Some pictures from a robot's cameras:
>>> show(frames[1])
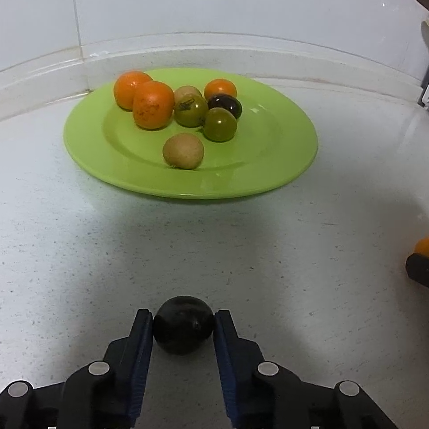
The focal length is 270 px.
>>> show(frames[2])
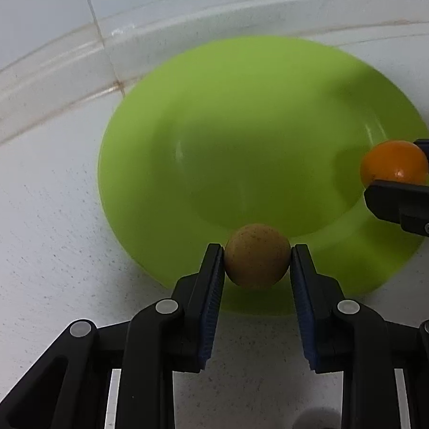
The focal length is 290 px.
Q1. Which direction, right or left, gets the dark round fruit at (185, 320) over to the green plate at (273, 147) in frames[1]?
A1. right

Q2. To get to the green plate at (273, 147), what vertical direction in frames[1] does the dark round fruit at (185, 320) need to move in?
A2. up

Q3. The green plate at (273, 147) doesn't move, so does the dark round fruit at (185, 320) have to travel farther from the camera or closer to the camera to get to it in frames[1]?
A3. farther

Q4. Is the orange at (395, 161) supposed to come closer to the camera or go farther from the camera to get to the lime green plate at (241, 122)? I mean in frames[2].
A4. farther

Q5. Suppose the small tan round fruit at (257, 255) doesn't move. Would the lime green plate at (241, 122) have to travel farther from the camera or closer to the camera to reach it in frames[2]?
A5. closer

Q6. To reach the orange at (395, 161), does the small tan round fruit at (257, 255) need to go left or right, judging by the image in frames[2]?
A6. right

